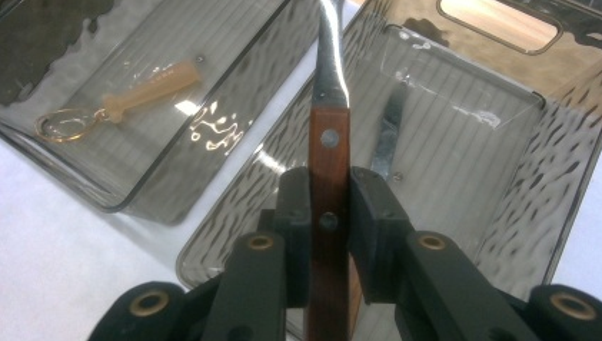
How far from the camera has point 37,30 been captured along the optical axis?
21.9 centimetres

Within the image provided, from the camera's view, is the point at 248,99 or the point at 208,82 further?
the point at 208,82

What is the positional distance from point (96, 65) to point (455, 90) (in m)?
0.309

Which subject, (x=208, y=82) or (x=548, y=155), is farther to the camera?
(x=208, y=82)

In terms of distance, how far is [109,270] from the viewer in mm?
223

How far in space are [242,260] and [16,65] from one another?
26.1 cm

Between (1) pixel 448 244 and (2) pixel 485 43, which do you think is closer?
(1) pixel 448 244

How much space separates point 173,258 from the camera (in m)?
0.225

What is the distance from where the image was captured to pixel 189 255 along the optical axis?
15.3 cm

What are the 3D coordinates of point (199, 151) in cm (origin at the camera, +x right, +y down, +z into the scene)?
(-6.5, -1.2, 19.9)

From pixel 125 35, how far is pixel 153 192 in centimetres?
18.4

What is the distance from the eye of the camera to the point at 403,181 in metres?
0.236

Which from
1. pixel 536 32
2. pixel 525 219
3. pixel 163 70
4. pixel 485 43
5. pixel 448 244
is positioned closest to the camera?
pixel 448 244

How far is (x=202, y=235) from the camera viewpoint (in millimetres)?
158

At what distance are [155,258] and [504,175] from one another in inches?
10.57

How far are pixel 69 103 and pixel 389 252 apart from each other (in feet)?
0.982

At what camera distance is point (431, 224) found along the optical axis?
0.743 ft

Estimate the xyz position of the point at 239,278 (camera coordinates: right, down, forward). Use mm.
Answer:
(-11, 20, 57)

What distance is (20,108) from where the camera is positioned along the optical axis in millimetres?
235

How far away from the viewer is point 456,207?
23.0 cm

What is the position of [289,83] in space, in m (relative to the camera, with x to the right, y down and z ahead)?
(-0.010, -0.074, 0.265)

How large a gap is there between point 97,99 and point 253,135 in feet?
0.456

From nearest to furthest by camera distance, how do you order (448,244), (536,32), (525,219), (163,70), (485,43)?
(448,244) → (525,219) → (536,32) → (485,43) → (163,70)
